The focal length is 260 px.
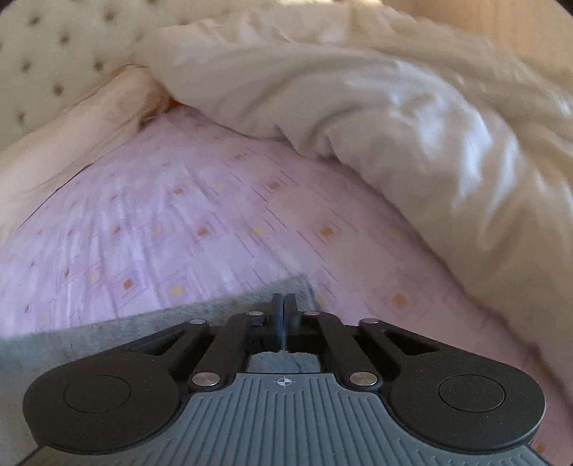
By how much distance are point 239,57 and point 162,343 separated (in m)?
0.368

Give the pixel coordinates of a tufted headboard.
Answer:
(53, 53)

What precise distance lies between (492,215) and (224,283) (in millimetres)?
194

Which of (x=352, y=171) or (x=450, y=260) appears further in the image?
(x=352, y=171)

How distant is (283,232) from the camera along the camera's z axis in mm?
218

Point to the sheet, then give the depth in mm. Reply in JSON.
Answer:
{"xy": [179, 215], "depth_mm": 251}

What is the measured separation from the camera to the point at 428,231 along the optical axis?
6.82 inches

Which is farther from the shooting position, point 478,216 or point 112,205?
point 112,205

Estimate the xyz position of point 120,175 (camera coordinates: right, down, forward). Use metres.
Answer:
(-0.245, -0.093, 0.340)

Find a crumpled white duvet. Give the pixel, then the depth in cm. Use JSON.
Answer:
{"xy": [393, 107], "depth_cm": 21.2}

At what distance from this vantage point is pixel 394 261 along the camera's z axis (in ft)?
0.607

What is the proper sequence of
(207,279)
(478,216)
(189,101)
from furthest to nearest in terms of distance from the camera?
(189,101) → (207,279) → (478,216)

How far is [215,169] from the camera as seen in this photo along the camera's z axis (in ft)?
0.974

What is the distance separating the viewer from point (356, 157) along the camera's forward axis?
0.225m

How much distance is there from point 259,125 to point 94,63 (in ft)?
2.438

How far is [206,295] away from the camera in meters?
0.186

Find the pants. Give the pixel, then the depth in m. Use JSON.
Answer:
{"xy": [143, 323], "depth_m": 0.157}

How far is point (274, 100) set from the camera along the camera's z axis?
0.290 m

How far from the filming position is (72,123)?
1.297 ft

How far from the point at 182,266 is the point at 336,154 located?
6.84 inches

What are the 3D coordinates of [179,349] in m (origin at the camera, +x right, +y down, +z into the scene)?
(-0.030, 0.032, 0.068)
